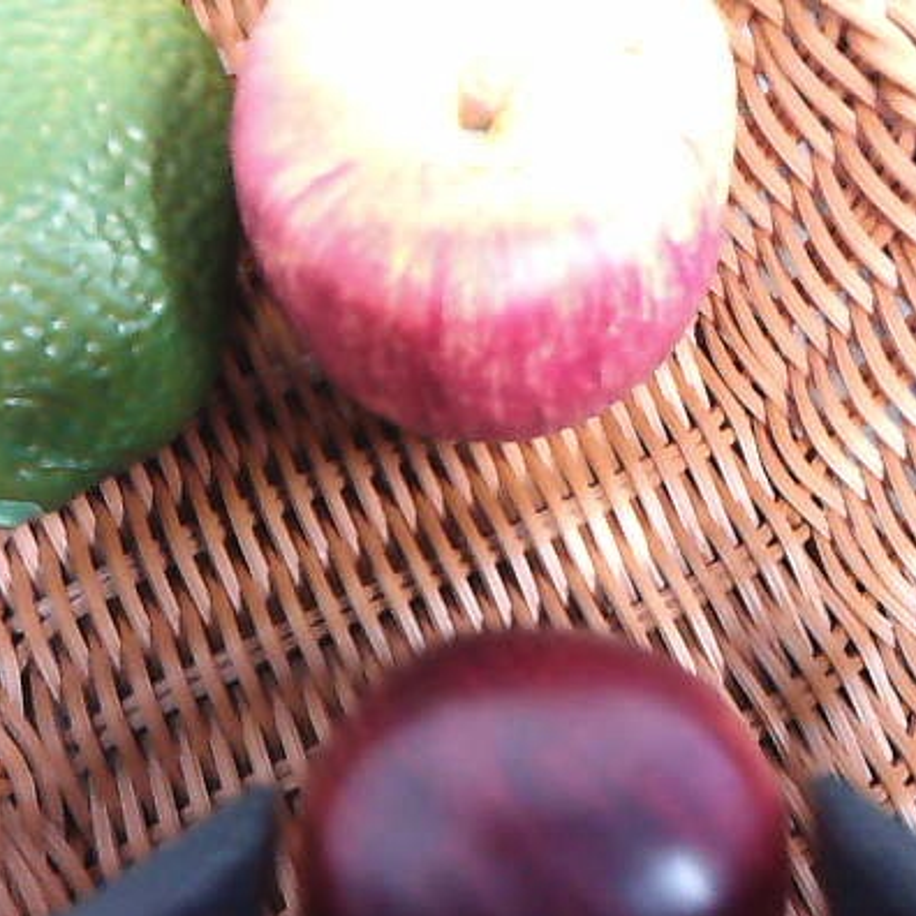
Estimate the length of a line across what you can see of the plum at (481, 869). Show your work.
Physical span ≈ 5.5 cm
Opposite edges: (297, 869), (787, 869)
Span in pixels = 787 - 297 = 490 px
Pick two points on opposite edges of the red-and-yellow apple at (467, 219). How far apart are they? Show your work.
Physical span ≈ 6.1 cm
Opposite edges: (244, 219), (722, 219)
Span in pixels = 722 - 244 = 478 px
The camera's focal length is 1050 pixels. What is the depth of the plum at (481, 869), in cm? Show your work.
Distance = focal length · physical span / span in pixels = 1050 · 5.5 / 490 = 11.8 cm
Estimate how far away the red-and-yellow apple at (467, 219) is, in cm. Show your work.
Distance = focal length · physical span / span in pixels = 1050 · 6.1 / 478 = 13.4 cm
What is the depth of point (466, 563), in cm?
18.1
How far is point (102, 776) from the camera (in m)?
0.17
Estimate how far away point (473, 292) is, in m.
0.13
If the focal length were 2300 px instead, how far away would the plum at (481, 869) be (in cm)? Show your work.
Distance = focal length · physical span / span in pixels = 2300 · 5.5 / 490 = 25.8 cm
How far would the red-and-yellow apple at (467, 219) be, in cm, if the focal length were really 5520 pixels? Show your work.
Distance = focal length · physical span / span in pixels = 5520 · 6.1 / 478 = 70.4 cm
